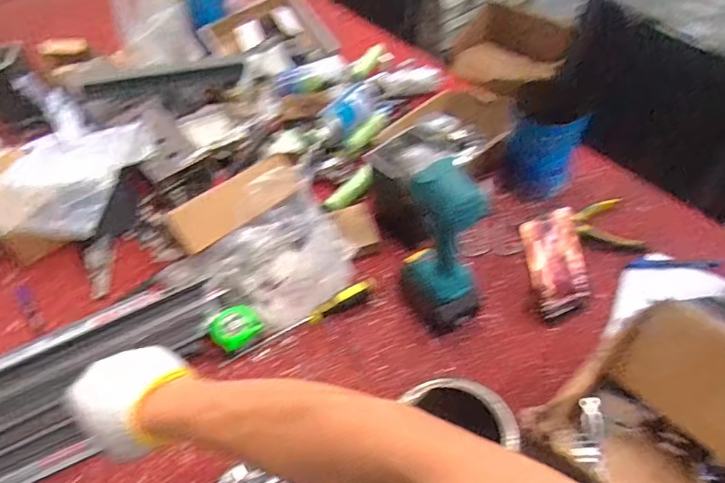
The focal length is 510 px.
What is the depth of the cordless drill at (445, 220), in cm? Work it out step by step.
Edges: (451, 158), (435, 332)
Physical span ≈ 22.7 cm
Span in the image = sqrt((451 - 435)^2 + (332 - 158)^2) = 175 px
Distance = focal length * physical span / span in the image = 510 * 22.7 / 175 = 66.2 cm
